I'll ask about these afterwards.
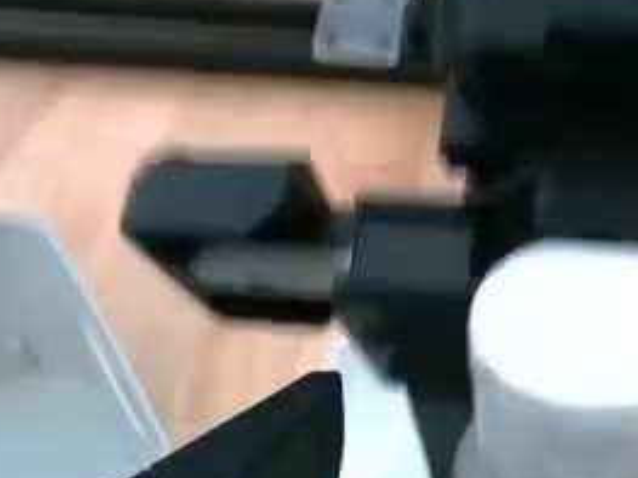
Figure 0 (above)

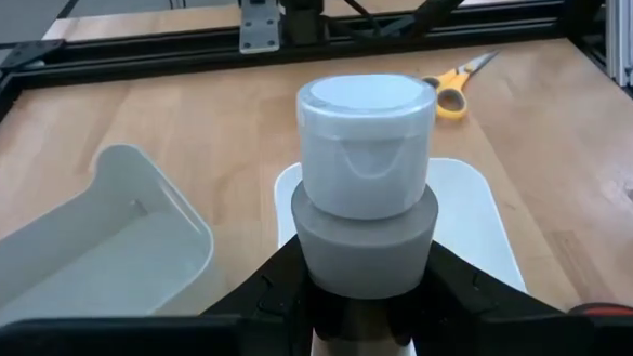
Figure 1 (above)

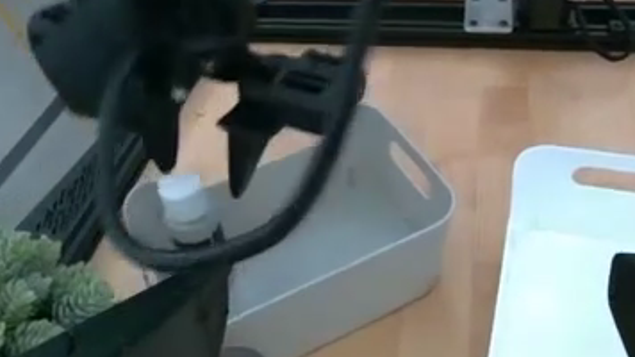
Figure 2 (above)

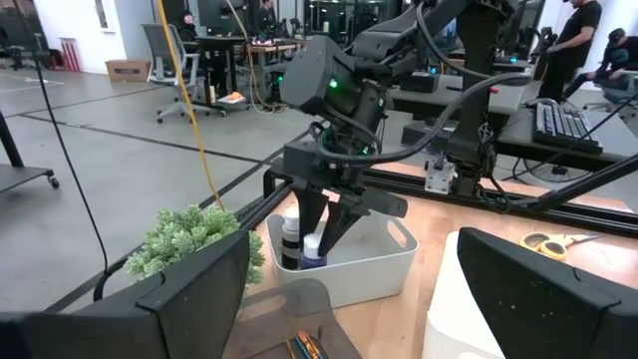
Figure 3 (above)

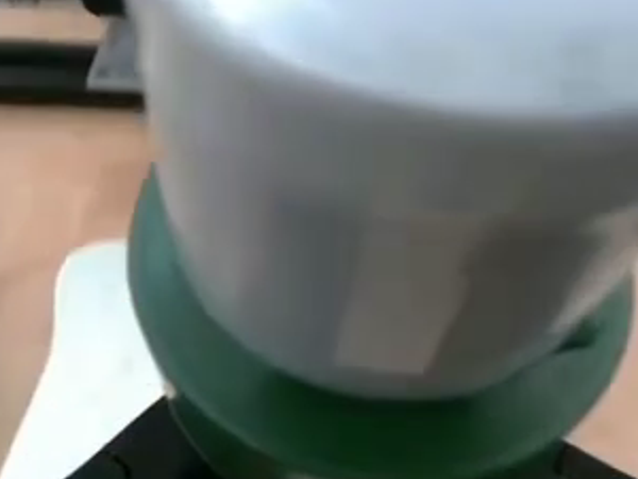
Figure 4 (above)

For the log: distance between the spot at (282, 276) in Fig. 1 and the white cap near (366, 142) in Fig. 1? 3.6 centimeters
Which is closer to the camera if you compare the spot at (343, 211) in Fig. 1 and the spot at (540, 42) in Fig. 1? the spot at (343, 211) in Fig. 1
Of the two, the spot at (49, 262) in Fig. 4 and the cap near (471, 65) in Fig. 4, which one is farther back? the spot at (49, 262) in Fig. 4
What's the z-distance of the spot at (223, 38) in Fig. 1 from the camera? 47.0 centimeters
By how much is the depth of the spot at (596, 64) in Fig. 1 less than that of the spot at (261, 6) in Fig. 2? 26.7 centimeters
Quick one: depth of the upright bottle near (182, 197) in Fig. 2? 36.7 centimeters
